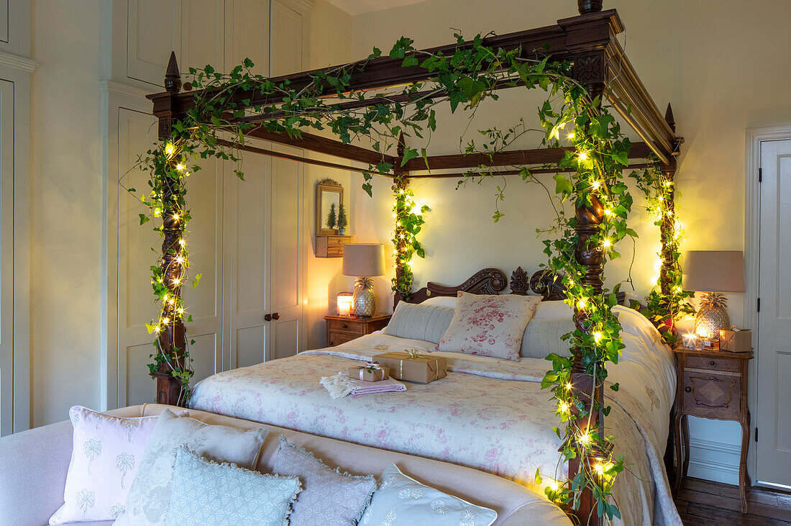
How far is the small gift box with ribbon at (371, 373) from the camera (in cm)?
272.5
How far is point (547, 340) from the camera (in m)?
3.54
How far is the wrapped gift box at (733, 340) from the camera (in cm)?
351.3
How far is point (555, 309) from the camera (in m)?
3.85
